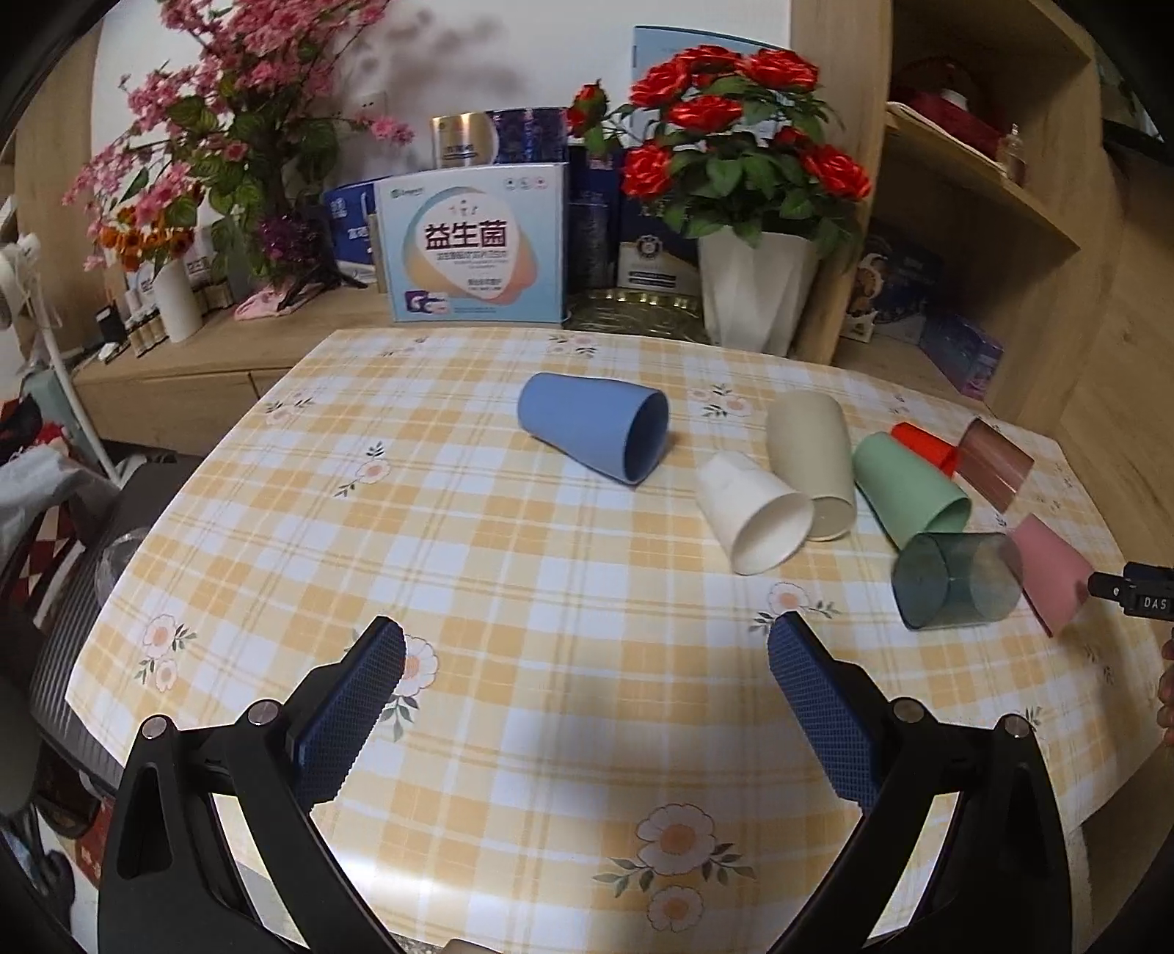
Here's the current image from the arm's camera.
Which has the larger depth value, the green cup seen at 910,494 or the light-blue box seen at 475,243?
the light-blue box
Tell me if the blue cup seen at 613,425 is wider than 4.6 centimetres.
yes
Give me the depth of the blue cup seen at 613,425. Use cm. Roughly is fine.
about 30 centimetres
If you measured the blue cup seen at 613,425 with a tape, what would you get along its longest side in cm? Roughly is fine.
about 12 centimetres
